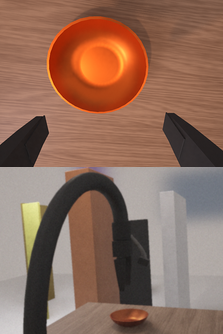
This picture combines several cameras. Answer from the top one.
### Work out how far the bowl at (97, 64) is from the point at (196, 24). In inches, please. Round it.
6 in

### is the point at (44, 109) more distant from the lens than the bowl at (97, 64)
yes

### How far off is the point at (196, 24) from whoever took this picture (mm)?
205 mm

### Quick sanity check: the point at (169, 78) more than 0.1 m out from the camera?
yes

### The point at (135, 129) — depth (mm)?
283 mm

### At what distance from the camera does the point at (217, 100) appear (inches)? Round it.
10 in

